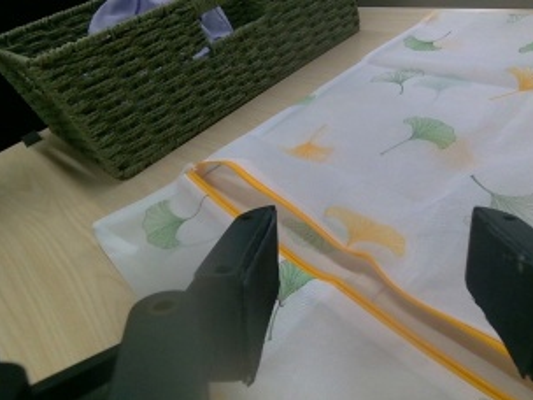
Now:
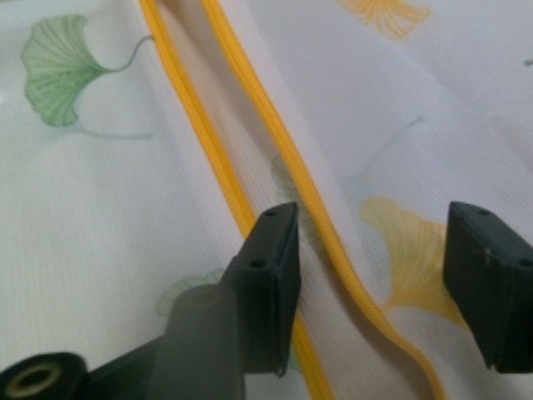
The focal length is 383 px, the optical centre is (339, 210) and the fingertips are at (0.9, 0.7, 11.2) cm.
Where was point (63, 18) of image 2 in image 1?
[158, 203]
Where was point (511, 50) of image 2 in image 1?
[372, 150]
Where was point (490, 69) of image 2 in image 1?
[365, 161]
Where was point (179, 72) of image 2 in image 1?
[225, 206]
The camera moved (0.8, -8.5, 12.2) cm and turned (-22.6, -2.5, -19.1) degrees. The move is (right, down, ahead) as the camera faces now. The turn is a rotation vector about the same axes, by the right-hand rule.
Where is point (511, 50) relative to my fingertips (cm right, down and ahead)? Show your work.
In image 1: (372, 150)
Lens distortion: small
With the camera's turn undone = (372, 150) rotated by (22.6, 2.5, 19.1) degrees = (444, -2)
Parallax in x = 444 - 511 = -67 px
Pixels from centre = 444 - 339 = 105 px
Depth = (focal length * move right - pixels from centre * move ahead) / parallax = (383 * 0.8 - 105 * 12.2) / (-67) = (306.4 - 1281) / (-67) = -974.6 / (-67) = 14.5 cm
Right of the camera = (x - centre x) * depth / focal length = (511 - 339) * 14.5 / 383 = 6.5 cm
Down from the camera = (y - centre y) * depth / focal length = (50 - 210) * 14.5 / 383 = -6.1 cm
From the fingertips = (right, down, depth) - fingertips = (6.5, -6.1, 14.5) - (0.9, 0.7, 11.2) = (5.6, -6.8, 3.3) cm
If I closed now, would that point be between the fingertips? no
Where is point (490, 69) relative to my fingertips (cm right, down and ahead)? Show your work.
In image 1: (365, 161)
Lens distortion: small
With the camera's turn undone = (365, 161) rotated by (22.6, 2.5, 19.1) degrees = (431, 9)
Parallax in y = 9 - 69 = -60 px
Pixels from centre = 9 - 210 = -201 px
Depth = (focal length * move down - pixels from centre * move ahead) / parallax = (383 * (-8.5) - (-201) * 12.2) / (-60) = (-3255.5 - (-2452.2)) / (-60) = -803.3 / (-60) = 13.4 cm
Right of the camera = (x - centre x) * depth / focal length = (490 - 339) * 13.4 / 383 = 5.3 cm
Down from the camera = (y - centre y) * depth / focal length = (69 - 210) * 13.4 / 383 = -4.9 cm
From the fingertips = (right, down, depth) - fingertips = (5.3, -4.9, 13.4) - (0.9, 0.7, 11.2) = (4.4, -5.6, 2.2) cm
If I closed now, would that point be between the fingertips? no
